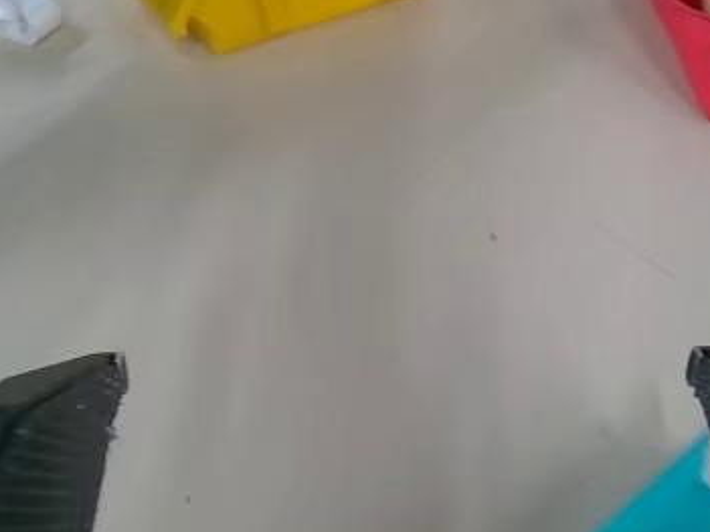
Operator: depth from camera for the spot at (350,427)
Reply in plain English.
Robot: Roughly 27.2 cm.
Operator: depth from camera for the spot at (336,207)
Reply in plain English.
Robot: Roughly 35.2 cm.
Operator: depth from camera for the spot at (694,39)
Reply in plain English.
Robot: Roughly 39.6 cm.
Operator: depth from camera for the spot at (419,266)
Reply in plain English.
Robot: Roughly 32.6 cm.
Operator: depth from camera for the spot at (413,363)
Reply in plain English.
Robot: Roughly 29.2 cm.
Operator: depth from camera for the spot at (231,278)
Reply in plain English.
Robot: Roughly 32.2 cm.
